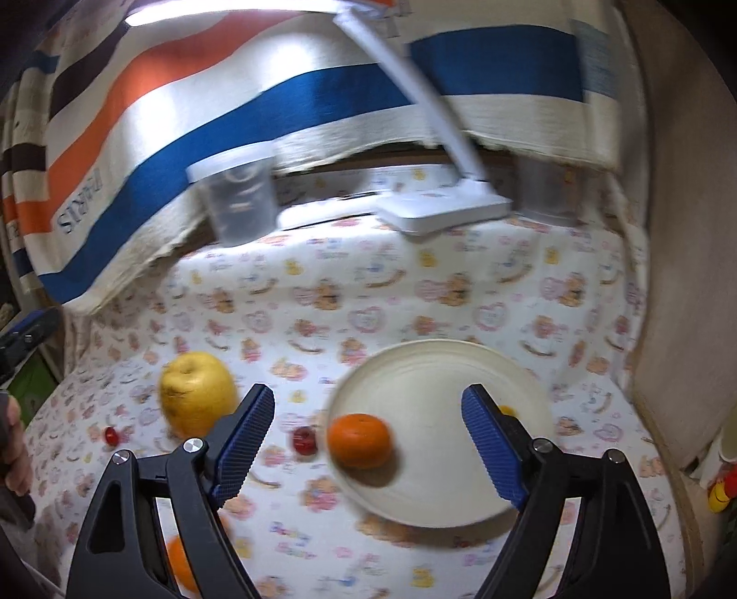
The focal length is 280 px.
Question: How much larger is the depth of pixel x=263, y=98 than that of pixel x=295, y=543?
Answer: Roughly 9.3cm

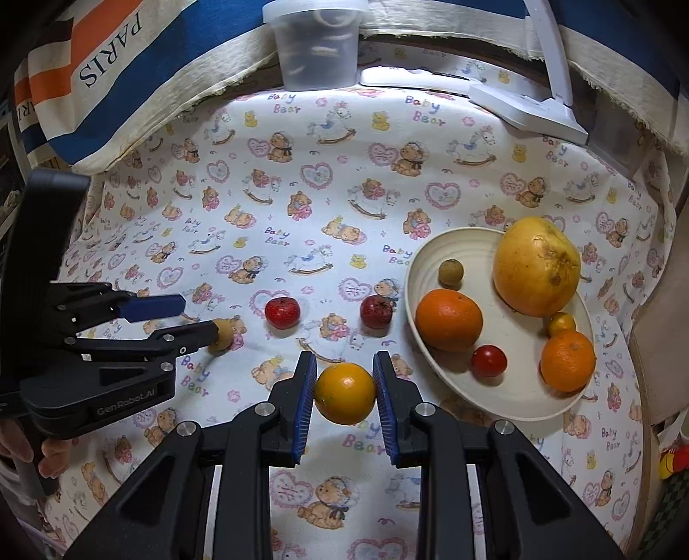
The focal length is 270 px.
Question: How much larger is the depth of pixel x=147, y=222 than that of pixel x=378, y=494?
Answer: Roughly 18.9cm

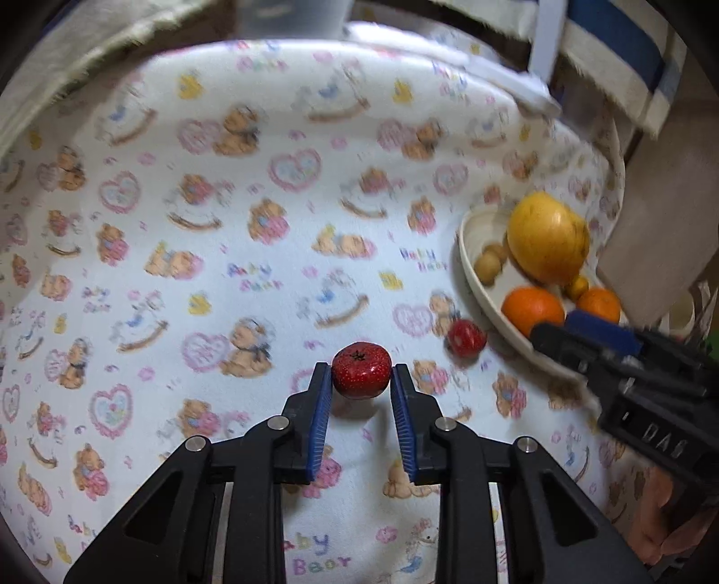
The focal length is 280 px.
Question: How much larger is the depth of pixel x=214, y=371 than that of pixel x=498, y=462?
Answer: Roughly 6.8cm

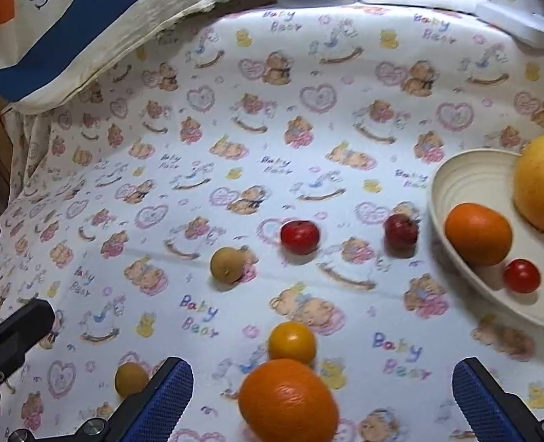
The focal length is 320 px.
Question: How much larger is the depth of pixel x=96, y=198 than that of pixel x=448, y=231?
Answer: Roughly 15.7cm

